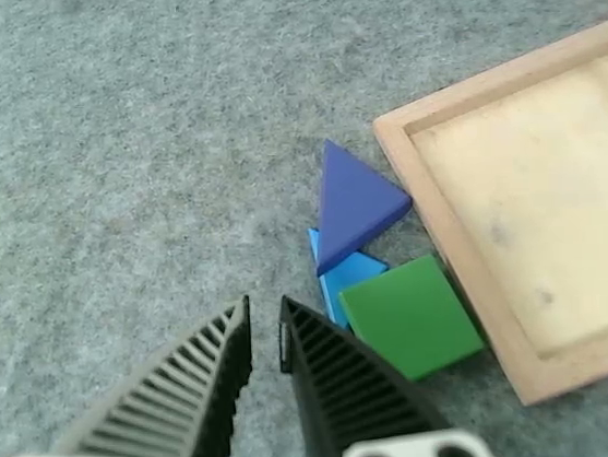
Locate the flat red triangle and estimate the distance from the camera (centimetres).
I can't tell, because I don't see any flat red triangle.
which is deeper point (328, 393) or point (425, 170)
Point (425, 170) is farther.
Need to know the nearer one: the green square or point (329, 372).
Point (329, 372) sits closer.
